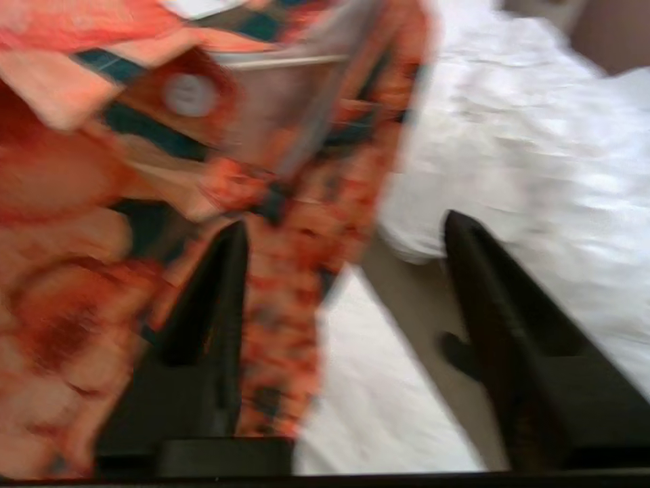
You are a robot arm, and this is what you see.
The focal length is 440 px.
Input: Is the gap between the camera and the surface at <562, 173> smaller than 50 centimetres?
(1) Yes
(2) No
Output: 2
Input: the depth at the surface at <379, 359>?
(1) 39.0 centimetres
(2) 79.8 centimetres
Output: 2
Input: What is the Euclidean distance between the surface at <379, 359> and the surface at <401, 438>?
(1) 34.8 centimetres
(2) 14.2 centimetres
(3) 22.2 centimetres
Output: 2
